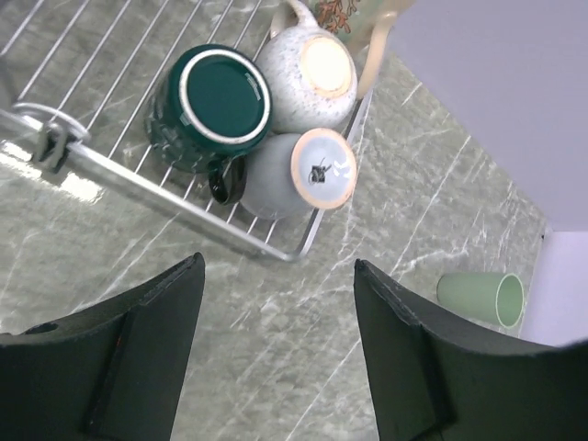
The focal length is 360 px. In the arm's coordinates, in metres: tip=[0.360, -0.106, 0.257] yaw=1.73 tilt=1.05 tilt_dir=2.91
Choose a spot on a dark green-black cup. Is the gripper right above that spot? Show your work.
Dark green-black cup: at (209, 107)
Spot straight below the gripper: (149, 249)
Gap right in the image ~ 0.010 m
Gap up in the image ~ 0.104 m
Image right, in the arm's axes = (cos(yaw), sin(yaw)) = (cos(1.73), sin(1.73)) = (-0.159, 0.987)
Image up, in the arm's axes = (-sin(yaw), cos(yaw)) = (-0.987, -0.159)
Move = gap right * image right + gap up * image up = 0.010 * (-0.159, 0.987) + 0.104 * (-0.987, -0.159) = (-0.104, -0.007) m
Goal = tip + move = (0.360, -0.106) + (-0.104, -0.007) = (0.256, -0.113) m
Length of the move = sqrt((-0.104)**2 + (-0.007)**2) = 0.104 m
Lined up (within 0.02 m)? 0.104 >= 0.02, so no
